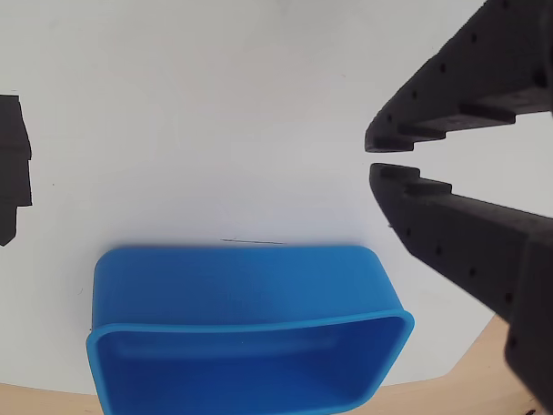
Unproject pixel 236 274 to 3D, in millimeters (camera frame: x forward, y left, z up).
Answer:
(276, 36, -60)

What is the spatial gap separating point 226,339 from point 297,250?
156 millimetres

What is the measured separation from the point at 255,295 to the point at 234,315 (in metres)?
0.026

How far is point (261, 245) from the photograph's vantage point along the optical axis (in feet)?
1.023

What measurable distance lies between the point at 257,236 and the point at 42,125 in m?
0.196

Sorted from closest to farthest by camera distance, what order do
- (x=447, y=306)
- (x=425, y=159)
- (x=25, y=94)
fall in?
(x=25, y=94) < (x=425, y=159) < (x=447, y=306)

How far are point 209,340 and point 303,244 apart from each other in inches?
6.66

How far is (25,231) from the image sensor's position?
0.256 m

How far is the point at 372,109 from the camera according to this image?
26.7 cm

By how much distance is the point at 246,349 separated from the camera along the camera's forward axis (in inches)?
15.10

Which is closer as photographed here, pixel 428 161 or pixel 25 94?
pixel 25 94

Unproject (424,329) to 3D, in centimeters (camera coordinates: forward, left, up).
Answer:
(42.9, -19.4, -16.2)

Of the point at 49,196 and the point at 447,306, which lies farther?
the point at 447,306

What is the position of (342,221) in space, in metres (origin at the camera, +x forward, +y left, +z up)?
(0.315, -0.064, -0.014)

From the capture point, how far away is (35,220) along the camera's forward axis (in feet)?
0.832

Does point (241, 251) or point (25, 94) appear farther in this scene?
point (241, 251)

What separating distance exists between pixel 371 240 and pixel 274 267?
0.111 m

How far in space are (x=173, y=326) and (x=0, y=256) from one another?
0.179 meters

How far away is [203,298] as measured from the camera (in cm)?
25.2

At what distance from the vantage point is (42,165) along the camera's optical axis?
9.19 inches

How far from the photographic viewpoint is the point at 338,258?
31.3 cm

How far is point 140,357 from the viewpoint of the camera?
0.353 m

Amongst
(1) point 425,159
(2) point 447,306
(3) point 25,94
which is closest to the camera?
(3) point 25,94
